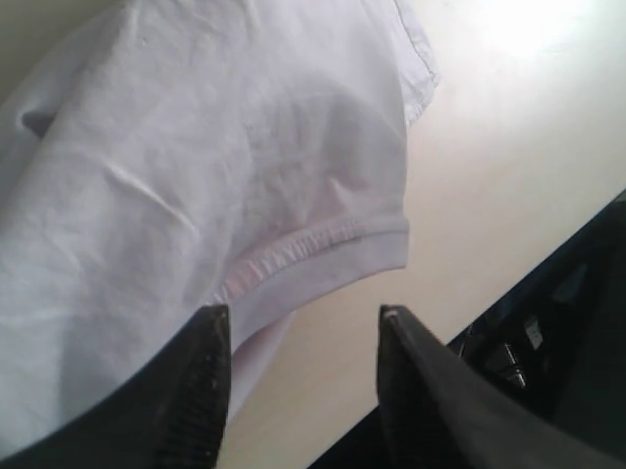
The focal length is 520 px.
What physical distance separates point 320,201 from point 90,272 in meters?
0.100

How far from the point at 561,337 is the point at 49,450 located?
19.45 inches

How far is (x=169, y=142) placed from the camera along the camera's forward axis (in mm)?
174

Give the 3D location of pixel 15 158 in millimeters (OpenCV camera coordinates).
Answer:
(-102, -26, 178)

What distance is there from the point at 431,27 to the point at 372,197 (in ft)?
0.642

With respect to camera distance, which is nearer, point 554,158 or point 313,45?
point 313,45

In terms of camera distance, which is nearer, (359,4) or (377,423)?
(359,4)

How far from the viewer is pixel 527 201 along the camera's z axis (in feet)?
1.312

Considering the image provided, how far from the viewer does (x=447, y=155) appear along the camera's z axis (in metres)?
0.367

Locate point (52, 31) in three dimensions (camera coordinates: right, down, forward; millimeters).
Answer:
(-131, -102, 257)

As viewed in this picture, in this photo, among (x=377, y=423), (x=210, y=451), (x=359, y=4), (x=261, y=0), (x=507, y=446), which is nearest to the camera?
(x=507, y=446)

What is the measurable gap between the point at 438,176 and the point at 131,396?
1.019 ft

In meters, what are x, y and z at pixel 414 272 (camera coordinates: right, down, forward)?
(0.066, 0.024, 0.343)

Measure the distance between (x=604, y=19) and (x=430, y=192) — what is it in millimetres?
271

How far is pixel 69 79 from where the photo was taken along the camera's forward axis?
0.183 meters

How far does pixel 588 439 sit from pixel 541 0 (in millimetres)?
374

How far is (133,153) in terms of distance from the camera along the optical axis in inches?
6.63

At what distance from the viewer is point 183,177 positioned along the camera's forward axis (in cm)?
17.6

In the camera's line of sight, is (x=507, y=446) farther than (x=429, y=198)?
No

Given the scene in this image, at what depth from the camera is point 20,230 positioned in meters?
0.156

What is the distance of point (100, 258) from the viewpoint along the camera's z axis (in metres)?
0.167

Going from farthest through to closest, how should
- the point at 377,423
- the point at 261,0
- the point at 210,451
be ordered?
1. the point at 377,423
2. the point at 261,0
3. the point at 210,451

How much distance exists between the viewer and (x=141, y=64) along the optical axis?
175mm
